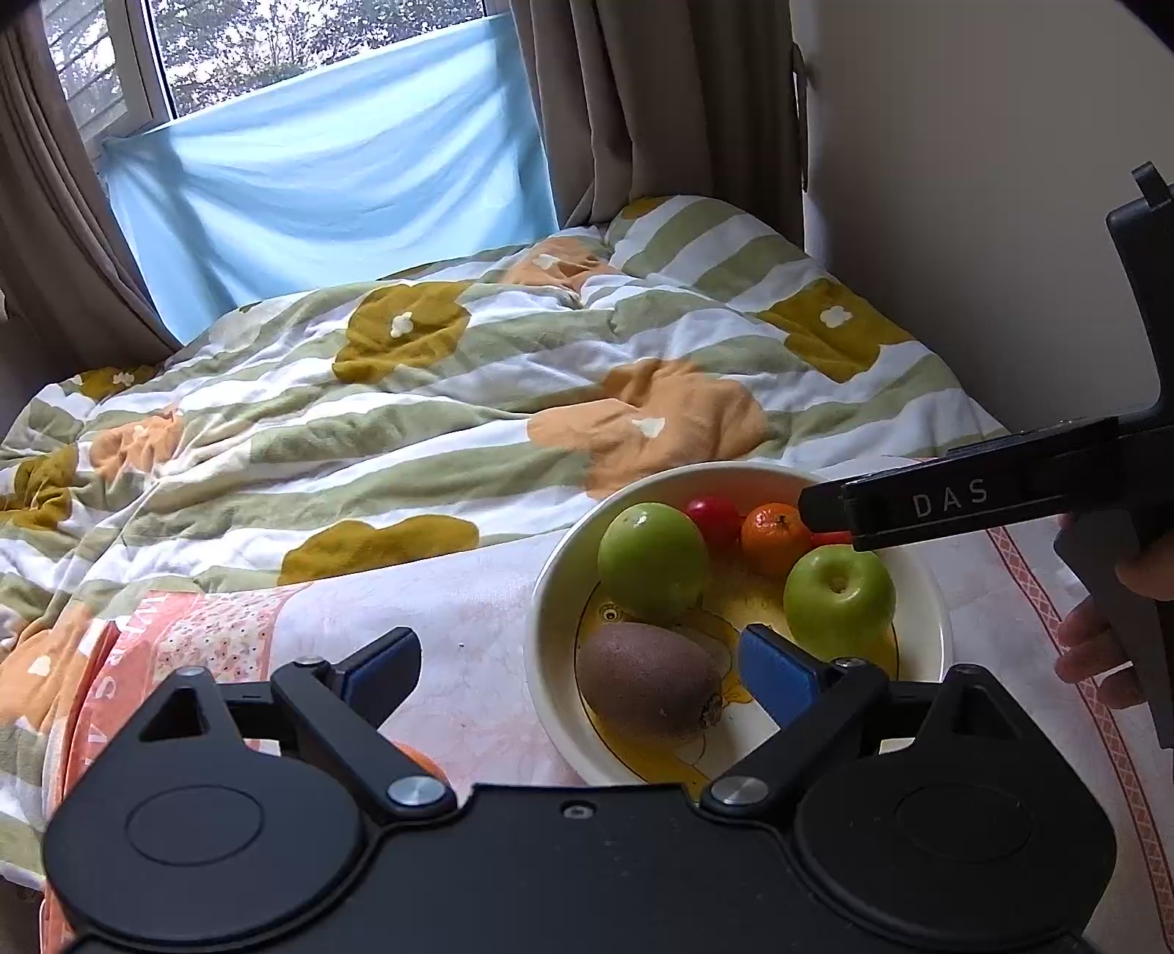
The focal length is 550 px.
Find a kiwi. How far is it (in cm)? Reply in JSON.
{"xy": [646, 680], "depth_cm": 21.3}
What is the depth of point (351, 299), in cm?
92.9
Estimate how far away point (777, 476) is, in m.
0.287
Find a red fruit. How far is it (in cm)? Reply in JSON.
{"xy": [715, 514], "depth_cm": 27.7}
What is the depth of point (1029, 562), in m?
0.254
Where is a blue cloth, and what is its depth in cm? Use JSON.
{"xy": [368, 166], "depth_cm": 110.3}
